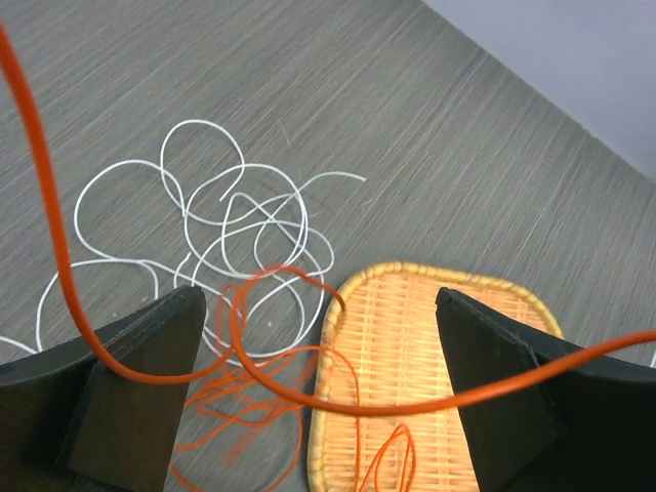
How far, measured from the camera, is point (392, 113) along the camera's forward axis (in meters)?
0.380

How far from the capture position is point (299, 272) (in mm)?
315

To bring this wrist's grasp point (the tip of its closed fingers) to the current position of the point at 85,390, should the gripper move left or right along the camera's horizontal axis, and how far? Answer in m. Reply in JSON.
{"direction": "left", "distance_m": 0.043}

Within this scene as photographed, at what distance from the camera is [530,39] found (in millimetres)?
428

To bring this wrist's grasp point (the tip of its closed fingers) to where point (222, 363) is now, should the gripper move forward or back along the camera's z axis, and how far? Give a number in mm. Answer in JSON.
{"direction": "forward", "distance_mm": 133}

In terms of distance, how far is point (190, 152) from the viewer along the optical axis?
1.066ft

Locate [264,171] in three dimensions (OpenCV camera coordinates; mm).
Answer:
(-53, -64, 334)

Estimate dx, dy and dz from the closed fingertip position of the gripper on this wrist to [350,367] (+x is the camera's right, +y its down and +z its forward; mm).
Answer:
(18, 66, 136)

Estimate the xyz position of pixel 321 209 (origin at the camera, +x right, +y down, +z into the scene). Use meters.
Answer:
(-0.006, -0.032, 0.335)

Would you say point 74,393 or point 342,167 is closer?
point 74,393

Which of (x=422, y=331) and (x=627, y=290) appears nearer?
(x=422, y=331)

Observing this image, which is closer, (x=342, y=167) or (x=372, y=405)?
(x=372, y=405)

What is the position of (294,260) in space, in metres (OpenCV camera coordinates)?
(-0.027, 0.010, 0.317)

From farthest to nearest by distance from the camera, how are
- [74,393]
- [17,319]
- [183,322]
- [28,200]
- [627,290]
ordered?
[627,290]
[28,200]
[17,319]
[183,322]
[74,393]

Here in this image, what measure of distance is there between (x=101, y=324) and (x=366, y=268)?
19.0 cm

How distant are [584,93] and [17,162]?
54.7 centimetres

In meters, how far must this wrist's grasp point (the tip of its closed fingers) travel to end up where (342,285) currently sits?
0.150

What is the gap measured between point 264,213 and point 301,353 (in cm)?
11.3

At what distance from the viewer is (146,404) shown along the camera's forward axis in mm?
102

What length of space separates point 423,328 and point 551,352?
0.759ft

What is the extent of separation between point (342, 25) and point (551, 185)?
0.862ft

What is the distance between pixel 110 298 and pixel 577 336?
15.03 inches

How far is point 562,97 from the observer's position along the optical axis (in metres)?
0.453

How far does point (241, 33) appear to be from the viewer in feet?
1.215

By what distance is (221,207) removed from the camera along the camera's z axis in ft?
1.040

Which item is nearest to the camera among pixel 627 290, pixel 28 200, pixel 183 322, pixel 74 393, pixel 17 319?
pixel 74 393

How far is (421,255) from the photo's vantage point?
0.343 metres
